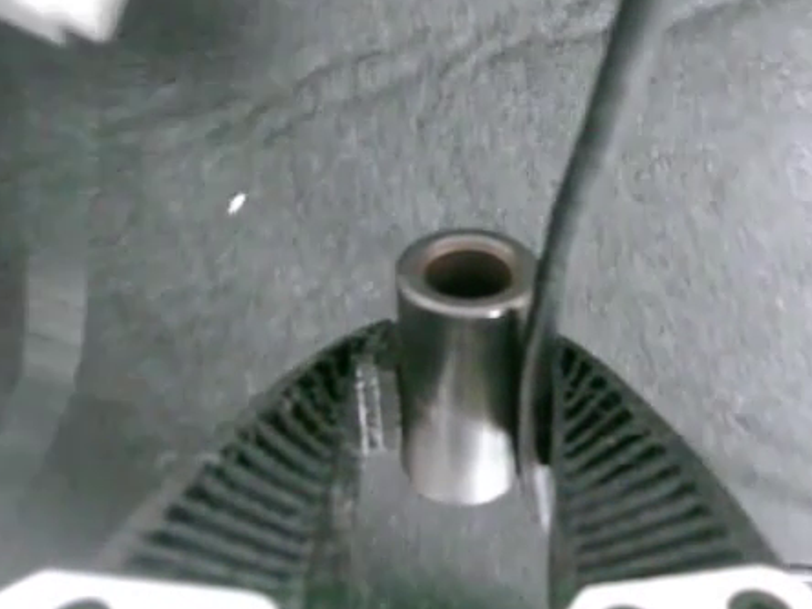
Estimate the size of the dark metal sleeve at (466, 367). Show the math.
Real size ≈ 4.1 cm
Edges: (466, 231), (466, 503)
Apparent size = 503 - 231 = 272 px
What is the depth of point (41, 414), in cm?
23.2
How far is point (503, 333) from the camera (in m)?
0.108
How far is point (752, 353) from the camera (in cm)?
21.6
